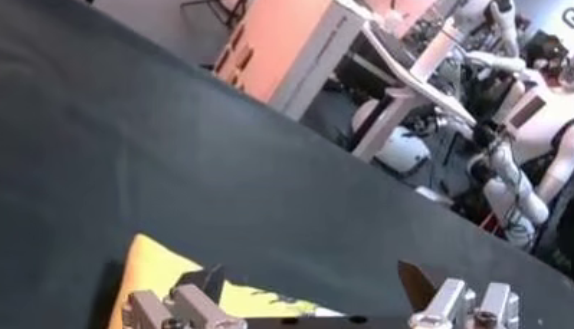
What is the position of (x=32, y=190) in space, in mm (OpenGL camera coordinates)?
(-168, -17, -314)

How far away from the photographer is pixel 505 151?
1.757 meters

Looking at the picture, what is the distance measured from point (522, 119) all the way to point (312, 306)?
6.561 feet

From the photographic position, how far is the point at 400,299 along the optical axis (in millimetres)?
474

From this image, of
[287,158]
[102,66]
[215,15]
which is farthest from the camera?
[215,15]

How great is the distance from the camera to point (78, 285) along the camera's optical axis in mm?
283

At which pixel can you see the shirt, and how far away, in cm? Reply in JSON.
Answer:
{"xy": [141, 263], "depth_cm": 28.8}

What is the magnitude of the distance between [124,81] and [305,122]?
2474 millimetres

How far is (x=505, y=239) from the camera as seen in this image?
2.217 metres

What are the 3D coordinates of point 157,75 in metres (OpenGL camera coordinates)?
(-0.143, 0.098, -0.524)

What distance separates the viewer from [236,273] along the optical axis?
1.204 feet

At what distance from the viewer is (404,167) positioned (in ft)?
10.202

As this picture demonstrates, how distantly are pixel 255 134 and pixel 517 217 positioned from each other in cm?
191.0

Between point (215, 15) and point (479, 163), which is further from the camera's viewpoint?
point (215, 15)

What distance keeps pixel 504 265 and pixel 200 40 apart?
2.574 meters

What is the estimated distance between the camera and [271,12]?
156.6 cm

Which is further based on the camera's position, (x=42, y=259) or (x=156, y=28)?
(x=156, y=28)

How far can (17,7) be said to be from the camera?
18.26 inches
